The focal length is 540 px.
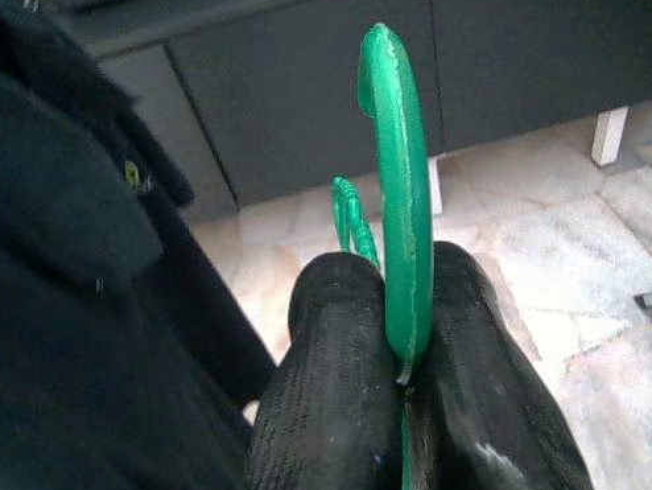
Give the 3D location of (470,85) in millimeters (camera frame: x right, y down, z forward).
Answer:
(232, -256, 847)

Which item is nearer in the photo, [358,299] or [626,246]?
[358,299]

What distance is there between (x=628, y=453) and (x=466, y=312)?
84.5 centimetres

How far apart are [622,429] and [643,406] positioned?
0.177ft

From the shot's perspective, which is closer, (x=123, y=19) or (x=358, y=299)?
(x=358, y=299)

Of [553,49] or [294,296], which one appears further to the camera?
[553,49]

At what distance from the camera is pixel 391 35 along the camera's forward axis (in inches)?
2.69

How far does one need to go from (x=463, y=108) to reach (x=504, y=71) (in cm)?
8.5

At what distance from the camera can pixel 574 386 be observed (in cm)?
83.2

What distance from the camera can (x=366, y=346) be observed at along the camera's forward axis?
0.066 metres

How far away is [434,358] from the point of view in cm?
6.6

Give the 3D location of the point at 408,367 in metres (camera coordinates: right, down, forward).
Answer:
(0.011, 0.016, 0.069)

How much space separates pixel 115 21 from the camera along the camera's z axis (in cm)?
81.4

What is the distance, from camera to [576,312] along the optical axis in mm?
919

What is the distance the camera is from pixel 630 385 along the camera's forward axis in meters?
0.811

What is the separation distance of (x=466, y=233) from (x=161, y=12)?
0.694m

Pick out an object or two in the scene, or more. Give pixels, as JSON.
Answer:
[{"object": "green hanger", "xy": [399, 208]}]

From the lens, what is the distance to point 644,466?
2.383ft
